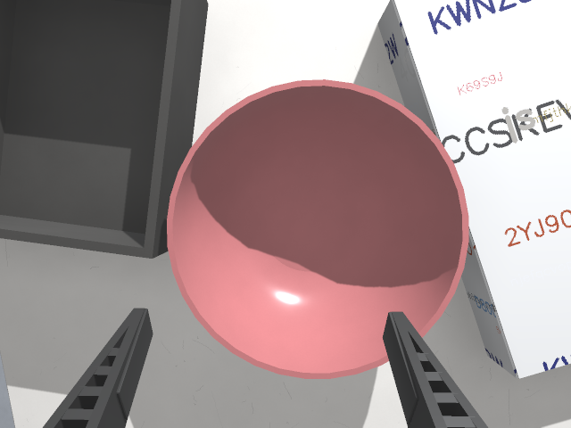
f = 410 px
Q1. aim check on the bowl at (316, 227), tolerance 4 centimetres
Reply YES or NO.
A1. NO

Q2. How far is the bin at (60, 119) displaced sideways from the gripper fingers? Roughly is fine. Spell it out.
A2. Left thirteen centimetres

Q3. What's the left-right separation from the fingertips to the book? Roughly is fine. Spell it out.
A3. Right fourteen centimetres

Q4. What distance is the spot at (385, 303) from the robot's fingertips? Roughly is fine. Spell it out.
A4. Twelve centimetres

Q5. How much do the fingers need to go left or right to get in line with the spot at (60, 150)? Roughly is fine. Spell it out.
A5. Left thirteen centimetres

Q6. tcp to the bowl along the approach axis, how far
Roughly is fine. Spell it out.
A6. Twelve centimetres

